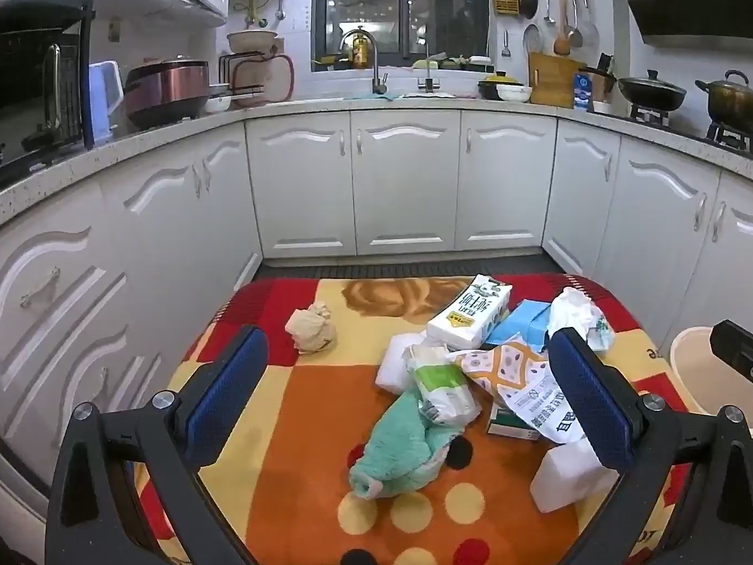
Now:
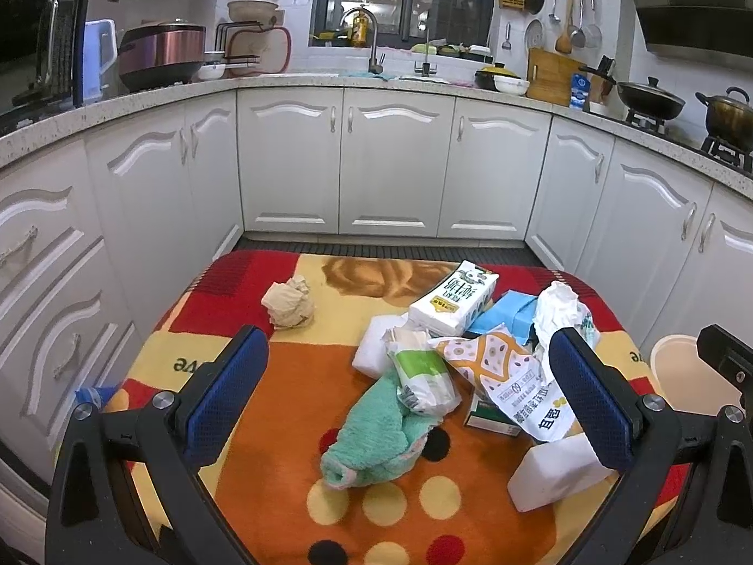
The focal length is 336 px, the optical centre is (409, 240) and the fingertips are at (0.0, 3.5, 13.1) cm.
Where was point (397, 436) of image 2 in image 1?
[420, 447]
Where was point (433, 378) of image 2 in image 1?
[453, 390]
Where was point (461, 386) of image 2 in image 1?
[480, 395]
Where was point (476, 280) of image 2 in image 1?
[490, 293]
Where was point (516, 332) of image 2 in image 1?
[531, 340]
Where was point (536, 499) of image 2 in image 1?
[557, 501]
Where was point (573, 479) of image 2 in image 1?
[592, 479]
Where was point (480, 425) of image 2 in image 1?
[501, 432]
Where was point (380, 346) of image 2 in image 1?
[401, 364]
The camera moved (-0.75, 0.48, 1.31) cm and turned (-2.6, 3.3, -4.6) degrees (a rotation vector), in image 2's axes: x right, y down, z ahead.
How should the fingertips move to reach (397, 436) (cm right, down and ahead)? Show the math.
In image 1: (420, 447)
Lens distortion: too large to triangulate
Depth ≈ 20.1 cm
Right of the camera ≈ -0.8 cm
Down from the camera ≈ 13.4 cm
From the fingertips = (right, down, depth) - fingertips = (-0.8, 13.4, 20.1) - (0.0, 3.5, 13.1) = (-0.8, 9.9, 7.0) cm
If I closed now, would that point be between the fingertips? no
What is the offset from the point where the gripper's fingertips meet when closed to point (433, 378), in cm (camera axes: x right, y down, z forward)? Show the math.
In image 1: (453, 390)
Lens distortion: small
With the camera's turn undone = (453, 390) rotated by (2.6, -3.3, 4.6) degrees = (422, 374)
Shift in x = 422 - 433 = -11 px
Pixels from centre = 422 - 409 = 13 px
Depth = (focal length · move right - pixels from centre · move ahead) / shift = (336 · (-0.75) - 13 · 1.31) / (-11) = (-252 - 17.03) / (-11) = -269.03 / (-11) = 24.5 cm
Right of the camera ≈ 1.9 cm
Down from the camera ≈ 10.7 cm
From the fingertips = (right, down, depth) - fingertips = (1.9, 10.7, 24.5) - (0.0, 3.5, 13.1) = (1.9, 7.2, 11.4) cm
If I closed now, would that point be between the fingertips? no
